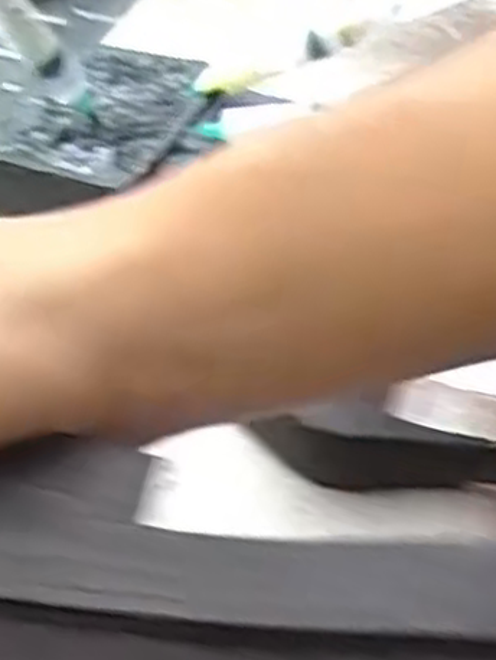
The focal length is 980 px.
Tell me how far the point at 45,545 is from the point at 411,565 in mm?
72

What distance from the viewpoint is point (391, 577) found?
0.187m

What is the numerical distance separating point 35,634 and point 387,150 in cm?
12.6

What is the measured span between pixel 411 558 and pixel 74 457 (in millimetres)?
71

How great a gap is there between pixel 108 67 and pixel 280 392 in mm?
302

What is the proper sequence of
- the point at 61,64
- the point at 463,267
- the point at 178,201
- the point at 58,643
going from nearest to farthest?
the point at 58,643 < the point at 178,201 < the point at 463,267 < the point at 61,64

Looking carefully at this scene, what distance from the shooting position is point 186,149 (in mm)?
432

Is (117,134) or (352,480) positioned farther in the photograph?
(117,134)

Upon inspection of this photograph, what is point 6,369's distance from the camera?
186mm

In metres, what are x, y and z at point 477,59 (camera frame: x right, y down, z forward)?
(0.053, -0.061, 0.236)

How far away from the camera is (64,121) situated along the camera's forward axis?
44.2 centimetres

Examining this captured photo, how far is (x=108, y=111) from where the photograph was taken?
45.8 centimetres

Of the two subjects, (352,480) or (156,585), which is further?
(352,480)

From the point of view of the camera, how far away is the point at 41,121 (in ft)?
1.431

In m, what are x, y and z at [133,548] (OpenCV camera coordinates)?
(-0.023, 0.043, 0.191)

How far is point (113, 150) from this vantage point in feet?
1.415

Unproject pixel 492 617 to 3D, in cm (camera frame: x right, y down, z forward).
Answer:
(4.6, 5.4, 18.1)

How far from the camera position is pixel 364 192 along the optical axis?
0.215 m

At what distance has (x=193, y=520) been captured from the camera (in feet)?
1.046

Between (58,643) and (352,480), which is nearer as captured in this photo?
(58,643)

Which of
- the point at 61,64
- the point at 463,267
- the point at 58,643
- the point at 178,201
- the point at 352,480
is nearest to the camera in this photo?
the point at 58,643

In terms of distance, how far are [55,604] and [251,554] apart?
40 mm

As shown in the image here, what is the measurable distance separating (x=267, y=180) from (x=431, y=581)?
8.9 cm
